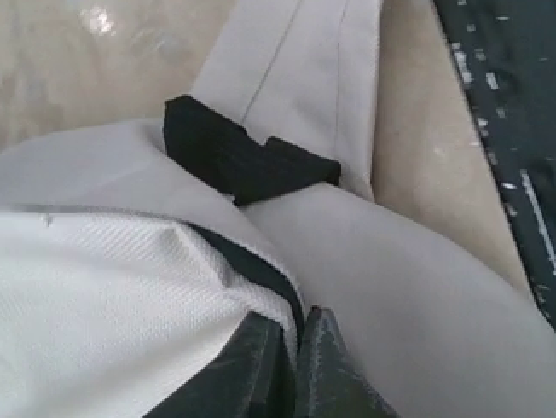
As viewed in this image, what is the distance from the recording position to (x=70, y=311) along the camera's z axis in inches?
7.19

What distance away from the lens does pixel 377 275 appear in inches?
8.36

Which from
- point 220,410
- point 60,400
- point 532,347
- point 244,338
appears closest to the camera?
point 220,410

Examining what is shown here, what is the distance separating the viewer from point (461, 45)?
245mm

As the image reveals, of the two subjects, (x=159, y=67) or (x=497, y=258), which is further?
(x=159, y=67)

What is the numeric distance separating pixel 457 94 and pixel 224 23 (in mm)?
102

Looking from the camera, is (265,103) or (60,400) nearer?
(60,400)

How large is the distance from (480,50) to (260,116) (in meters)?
0.085

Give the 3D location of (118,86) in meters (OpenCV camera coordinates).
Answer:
(-0.069, -0.054, 0.299)

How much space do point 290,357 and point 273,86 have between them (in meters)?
0.152

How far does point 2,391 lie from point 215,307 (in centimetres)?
8.3

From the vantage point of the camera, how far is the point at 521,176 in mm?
238

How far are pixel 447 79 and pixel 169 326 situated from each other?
0.146 metres

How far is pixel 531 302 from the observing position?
0.233m

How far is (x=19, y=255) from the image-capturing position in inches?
7.35

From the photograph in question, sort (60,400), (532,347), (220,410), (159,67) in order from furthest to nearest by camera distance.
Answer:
(159,67) → (532,347) → (60,400) → (220,410)

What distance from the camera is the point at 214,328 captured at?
0.525 ft

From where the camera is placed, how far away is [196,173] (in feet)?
0.746

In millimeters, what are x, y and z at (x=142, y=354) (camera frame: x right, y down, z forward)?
(-34, 37, 173)

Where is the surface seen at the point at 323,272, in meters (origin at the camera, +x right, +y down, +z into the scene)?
(0.014, 0.020, 0.209)

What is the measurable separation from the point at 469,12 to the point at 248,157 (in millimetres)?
100

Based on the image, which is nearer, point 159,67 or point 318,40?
point 318,40

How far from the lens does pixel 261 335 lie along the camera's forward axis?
0.394 feet
